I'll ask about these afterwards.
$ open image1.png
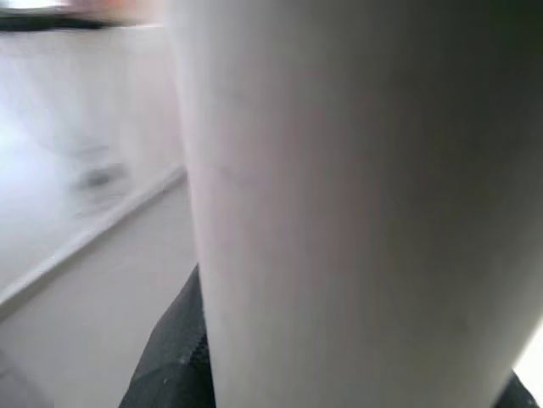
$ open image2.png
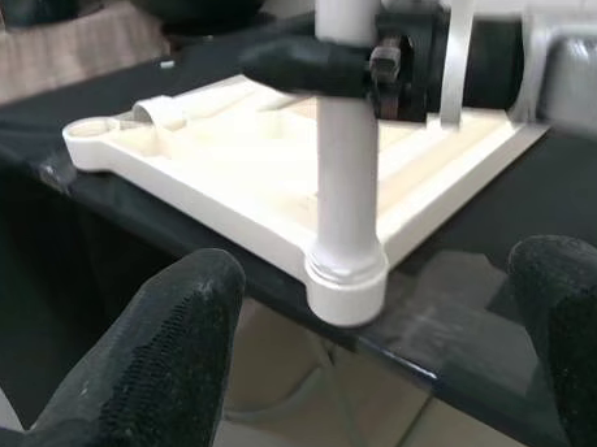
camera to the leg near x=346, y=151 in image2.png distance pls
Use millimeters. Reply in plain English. The z-distance from the camera to the leg near x=346, y=151 in image2.png is 287 mm.
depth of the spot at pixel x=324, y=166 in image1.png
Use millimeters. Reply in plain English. Seen from the camera, the spot at pixel x=324, y=166 in image1.png lies at a depth of 73 mm.
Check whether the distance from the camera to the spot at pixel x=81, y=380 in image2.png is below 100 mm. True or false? true
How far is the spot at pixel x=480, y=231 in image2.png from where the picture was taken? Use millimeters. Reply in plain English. The z-distance from the camera to the spot at pixel x=480, y=231 in image2.png is 426 mm.
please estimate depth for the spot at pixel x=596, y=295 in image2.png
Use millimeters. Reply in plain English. The z-distance from the camera to the spot at pixel x=596, y=295 in image2.png is 73 mm.
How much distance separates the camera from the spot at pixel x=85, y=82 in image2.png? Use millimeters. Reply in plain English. From the lens, the spot at pixel x=85, y=82 in image2.png is about 763 mm away.
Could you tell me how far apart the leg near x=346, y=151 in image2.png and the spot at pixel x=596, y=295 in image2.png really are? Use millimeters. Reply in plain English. Taking depth into account, the leg near x=346, y=151 in image2.png and the spot at pixel x=596, y=295 in image2.png are 221 mm apart.
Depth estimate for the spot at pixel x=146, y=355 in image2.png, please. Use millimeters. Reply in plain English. Measured from the camera, the spot at pixel x=146, y=355 in image2.png is 69 mm away.
